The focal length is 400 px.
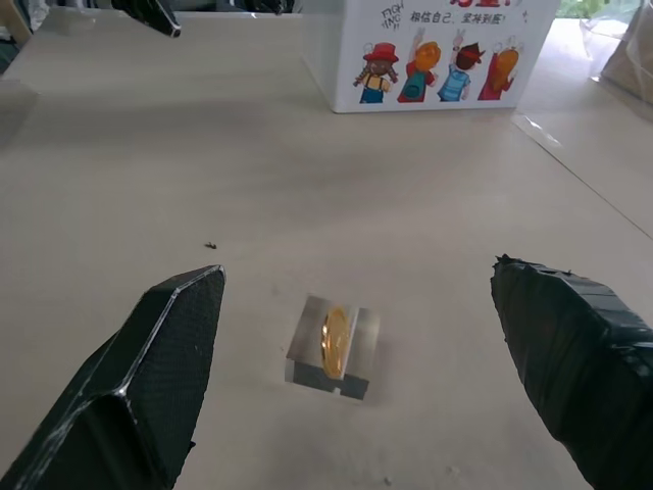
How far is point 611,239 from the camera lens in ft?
0.758

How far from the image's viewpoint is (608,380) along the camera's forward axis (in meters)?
0.063

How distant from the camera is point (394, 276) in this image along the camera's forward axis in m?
0.191

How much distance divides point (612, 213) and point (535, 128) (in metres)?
0.115

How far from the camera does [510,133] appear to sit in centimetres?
32.5

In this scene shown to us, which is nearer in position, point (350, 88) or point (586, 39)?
point (350, 88)

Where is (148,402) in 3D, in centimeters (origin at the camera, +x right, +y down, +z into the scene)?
(-2.7, 2.5, 6.3)

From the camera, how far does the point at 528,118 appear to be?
1.139 ft

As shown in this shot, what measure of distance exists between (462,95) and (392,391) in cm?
28.2

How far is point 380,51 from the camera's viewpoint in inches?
11.53

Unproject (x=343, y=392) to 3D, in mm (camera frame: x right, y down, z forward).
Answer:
(8, 54, 149)

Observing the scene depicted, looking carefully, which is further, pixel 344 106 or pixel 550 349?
pixel 344 106

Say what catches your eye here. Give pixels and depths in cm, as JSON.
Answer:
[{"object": "cased gold coin", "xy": [336, 344], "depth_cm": 14.6}]

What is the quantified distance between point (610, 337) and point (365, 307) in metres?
0.116

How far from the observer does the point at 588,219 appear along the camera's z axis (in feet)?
0.799

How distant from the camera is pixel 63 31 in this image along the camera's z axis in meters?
0.404

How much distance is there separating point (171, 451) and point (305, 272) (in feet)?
0.407

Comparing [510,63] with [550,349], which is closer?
[550,349]
